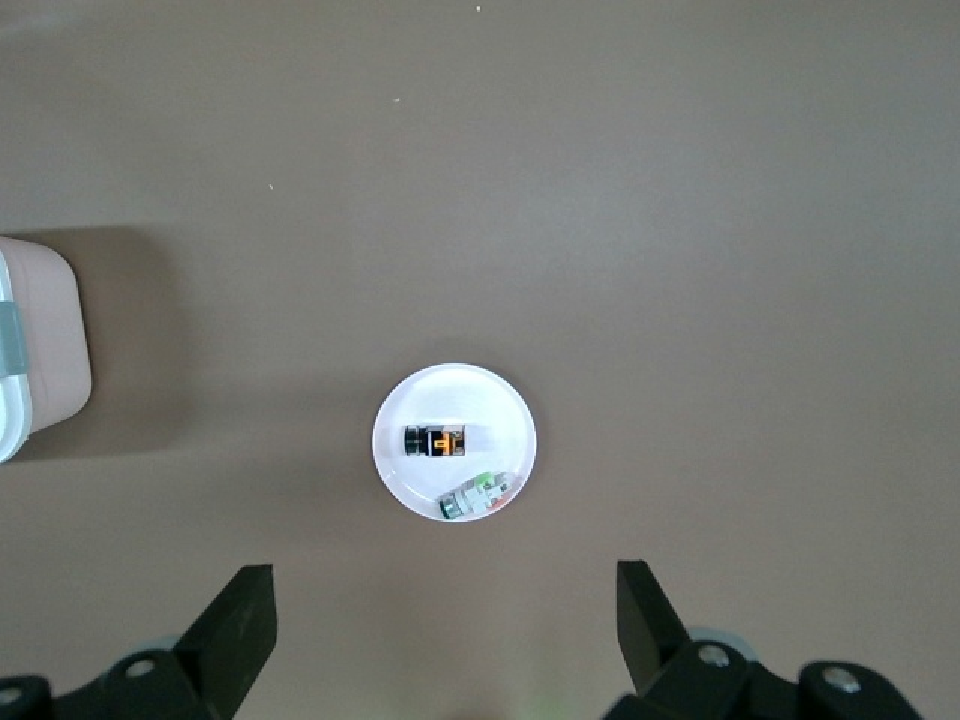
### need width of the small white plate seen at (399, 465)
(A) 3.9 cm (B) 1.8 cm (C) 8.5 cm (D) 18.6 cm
(D)

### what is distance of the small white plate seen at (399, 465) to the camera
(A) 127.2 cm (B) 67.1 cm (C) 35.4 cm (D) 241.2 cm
(B)

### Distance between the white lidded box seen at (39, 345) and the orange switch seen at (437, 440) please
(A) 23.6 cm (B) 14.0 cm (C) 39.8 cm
(C)

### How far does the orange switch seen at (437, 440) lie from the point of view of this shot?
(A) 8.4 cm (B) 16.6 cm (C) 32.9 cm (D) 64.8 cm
(D)

